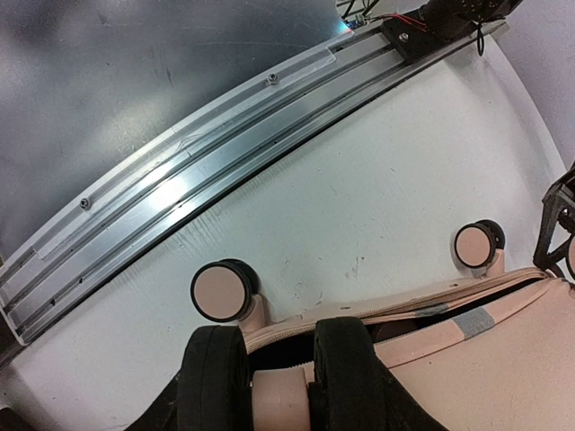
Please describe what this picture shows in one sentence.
A wrist or gripper camera looks down on a pale pink wheeled item, resembling a suitcase, that lies on a white surface beside a metal rail, with dark gripper fingers at the bottom edge.
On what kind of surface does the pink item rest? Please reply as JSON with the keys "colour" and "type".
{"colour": "white", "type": "flat surface"}
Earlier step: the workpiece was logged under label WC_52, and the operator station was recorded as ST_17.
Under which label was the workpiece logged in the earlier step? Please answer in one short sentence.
The workpiece was logged under label WC_52.
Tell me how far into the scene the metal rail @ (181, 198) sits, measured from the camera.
The depth is 29.9 cm.
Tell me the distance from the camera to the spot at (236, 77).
Estimated at 31.9 cm.
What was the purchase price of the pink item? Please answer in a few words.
The photo cannot show that.
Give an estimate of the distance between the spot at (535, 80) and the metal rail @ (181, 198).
It's about 62.6 cm.
